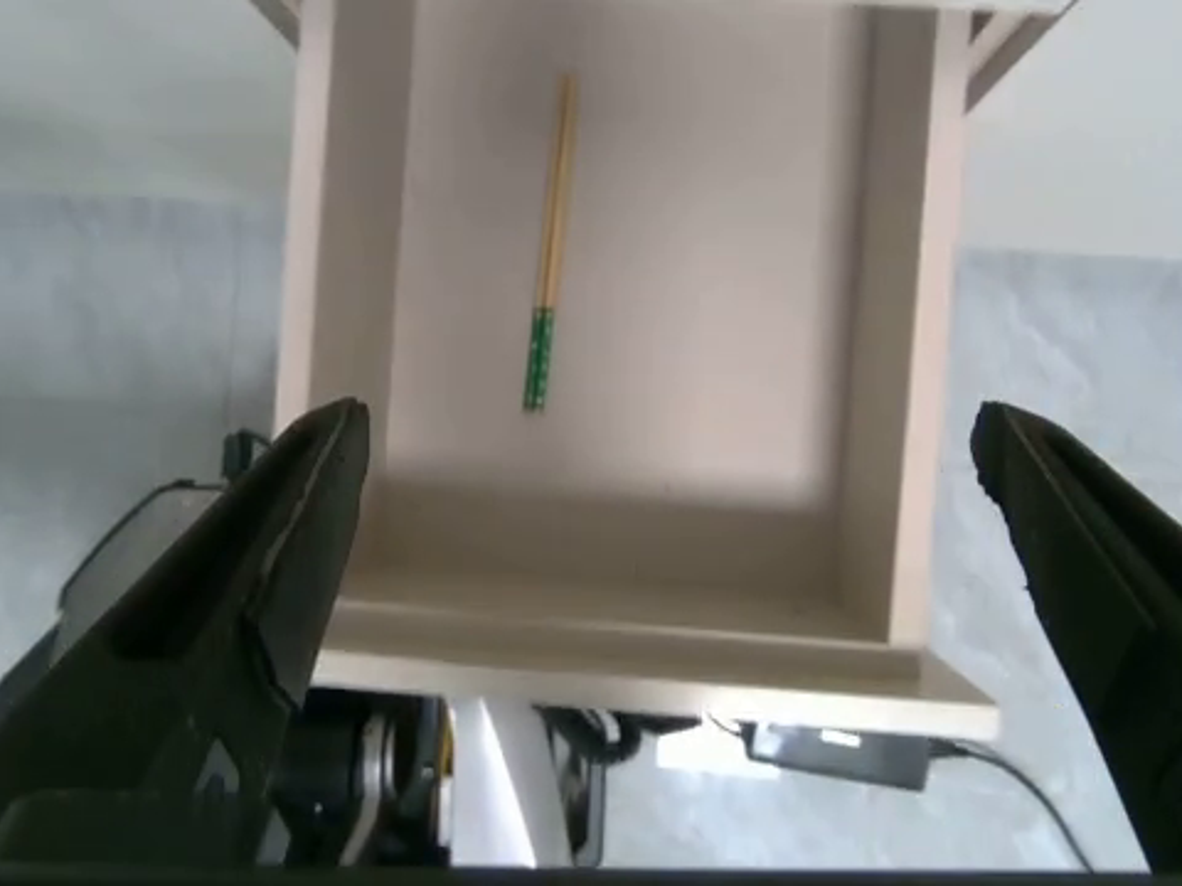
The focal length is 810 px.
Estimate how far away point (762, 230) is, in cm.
59.4
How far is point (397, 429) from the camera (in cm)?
58.1
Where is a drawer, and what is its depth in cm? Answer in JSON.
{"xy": [646, 550], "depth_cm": 58.0}
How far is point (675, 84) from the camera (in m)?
0.590
